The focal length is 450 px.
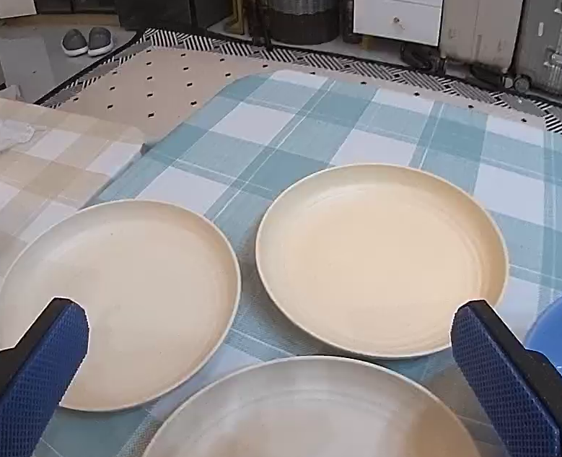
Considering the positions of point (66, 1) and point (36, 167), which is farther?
point (66, 1)

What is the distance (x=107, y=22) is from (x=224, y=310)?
2635mm

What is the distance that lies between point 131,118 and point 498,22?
154.1 cm

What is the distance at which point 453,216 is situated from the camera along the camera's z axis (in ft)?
1.33

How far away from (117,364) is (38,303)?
9.9 centimetres

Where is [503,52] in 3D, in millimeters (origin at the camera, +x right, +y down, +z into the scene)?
(943, -710, 1588)

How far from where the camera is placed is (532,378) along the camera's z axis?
0.251 ft

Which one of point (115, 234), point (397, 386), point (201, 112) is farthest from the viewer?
point (201, 112)

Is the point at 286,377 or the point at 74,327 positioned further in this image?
the point at 286,377

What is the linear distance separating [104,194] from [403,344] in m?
0.35

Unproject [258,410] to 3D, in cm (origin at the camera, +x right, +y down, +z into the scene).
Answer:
(-1.4, 12.4, 28.5)

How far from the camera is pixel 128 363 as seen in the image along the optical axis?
1.068ft

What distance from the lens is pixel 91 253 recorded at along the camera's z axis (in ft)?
1.33

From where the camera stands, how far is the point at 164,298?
365mm

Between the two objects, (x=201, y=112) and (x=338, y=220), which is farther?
(x=201, y=112)

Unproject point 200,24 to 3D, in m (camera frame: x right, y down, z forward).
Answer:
(-0.412, -1.044, 2.093)

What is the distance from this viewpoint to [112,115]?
165.3 cm

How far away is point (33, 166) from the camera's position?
717mm

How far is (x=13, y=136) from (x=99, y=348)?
2.135 feet

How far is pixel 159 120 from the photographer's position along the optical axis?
1.63 meters

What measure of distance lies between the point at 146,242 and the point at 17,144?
0.57 m

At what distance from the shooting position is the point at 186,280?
372 mm

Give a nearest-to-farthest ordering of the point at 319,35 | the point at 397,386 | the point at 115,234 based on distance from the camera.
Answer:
the point at 397,386 → the point at 115,234 → the point at 319,35
